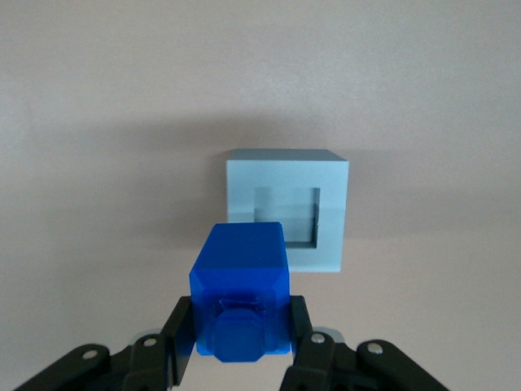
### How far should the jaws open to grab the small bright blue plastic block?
approx. 4.4 cm

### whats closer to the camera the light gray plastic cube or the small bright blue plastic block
the small bright blue plastic block

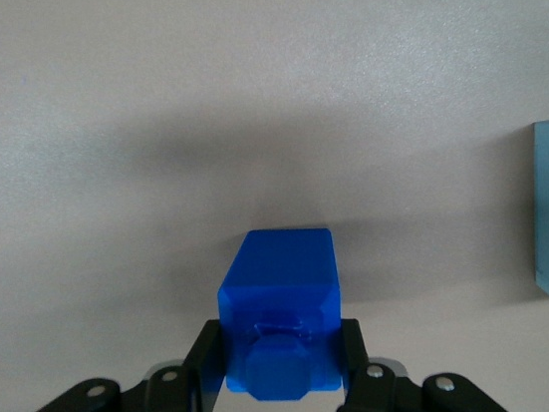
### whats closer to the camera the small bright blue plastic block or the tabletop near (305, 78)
the small bright blue plastic block

